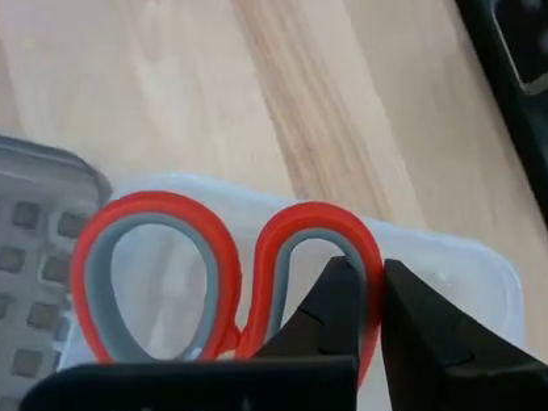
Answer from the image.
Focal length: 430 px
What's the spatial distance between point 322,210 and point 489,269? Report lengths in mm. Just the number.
103
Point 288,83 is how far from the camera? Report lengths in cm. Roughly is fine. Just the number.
18
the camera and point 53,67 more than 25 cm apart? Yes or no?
No
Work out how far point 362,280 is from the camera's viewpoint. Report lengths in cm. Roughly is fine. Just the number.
9
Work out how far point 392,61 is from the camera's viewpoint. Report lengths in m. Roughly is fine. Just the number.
0.18
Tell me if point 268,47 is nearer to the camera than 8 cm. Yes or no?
No
